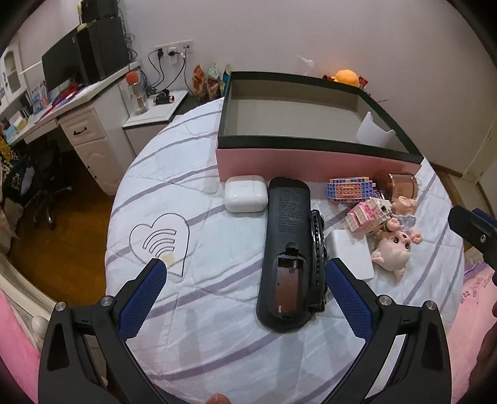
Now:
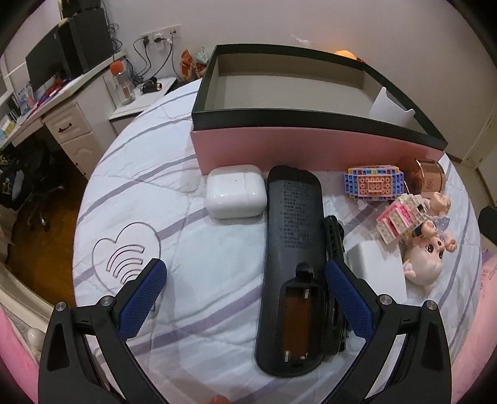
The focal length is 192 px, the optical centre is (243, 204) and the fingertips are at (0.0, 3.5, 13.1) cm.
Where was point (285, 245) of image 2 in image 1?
[279, 230]
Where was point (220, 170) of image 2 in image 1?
[235, 178]
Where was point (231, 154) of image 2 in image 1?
[243, 167]
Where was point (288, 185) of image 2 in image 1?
[283, 190]
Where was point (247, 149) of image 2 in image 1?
[255, 164]
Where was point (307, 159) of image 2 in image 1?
[300, 172]
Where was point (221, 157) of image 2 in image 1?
[236, 169]
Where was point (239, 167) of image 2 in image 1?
[249, 176]
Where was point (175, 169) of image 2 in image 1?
[199, 176]
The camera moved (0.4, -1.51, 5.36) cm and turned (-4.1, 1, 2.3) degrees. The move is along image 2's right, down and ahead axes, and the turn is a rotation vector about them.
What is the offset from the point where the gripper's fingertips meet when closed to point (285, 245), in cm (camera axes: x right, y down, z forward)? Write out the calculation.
In image 1: (279, 230)
Lens distortion: small
Corrected for the turn = (279, 230) rotated by (4.1, -1, -2.3) degrees = (276, 215)
Disparity in y = 215 - 245 = -30 px
Pixels from centre = 215 - 204 = 11 px
Depth = (focal length * move down - pixels from centre * move ahead) / disparity = (192 * (-1.51) - 11 * 5.36) / (-30) = (-289.92 - 58.96) / (-30) = -348.88 / (-30) = 11.6 cm
Right of the camera = (x - centre x) * depth / focal length = (285 - 243) * 11.6 / 192 = 2.5 cm
Down from the camera = (y - centre y) * depth / focal length = (245 - 204) * 11.6 / 192 = 2.5 cm
Offset = (right, down, depth) - fingertips = (2.5, 2.5, 11.6) - (0.0, 3.5, 13.1) = (2.5, -1.0, -1.5) cm
Is that point where the fingertips would close? maybe
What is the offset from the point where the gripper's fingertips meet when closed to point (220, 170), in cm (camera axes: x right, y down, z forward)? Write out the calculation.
In image 1: (235, 178)
Lens distortion: small
Corrected for the turn = (235, 178) rotated by (4.1, -1, -2.3) degrees = (230, 164)
Disparity in x = 230 - 220 = 10 px
Pixels from centre = 230 - 243 = -13 px
Depth = (focal length * move right - pixels from centre * move ahead) / disparity = (192 * 0.4 - (-13) * 5.36) / 10 = (76.8 - (-69.68)) / 10 = 146.48 / 10 = 14.6 cm
Right of the camera = (x - centre x) * depth / focal length = (220 - 243) * 14.6 / 192 = -1.7 cm
Down from the camera = (y - centre y) * depth / focal length = (170 - 204) * 14.6 / 192 = -2.6 cm
Offset = (right, down, depth) - fingertips = (-1.7, -2.6, 14.6) - (0.0, 3.5, 13.1) = (-1.7, -6.1, 1.5) cm
Is that point where the fingertips would close? no
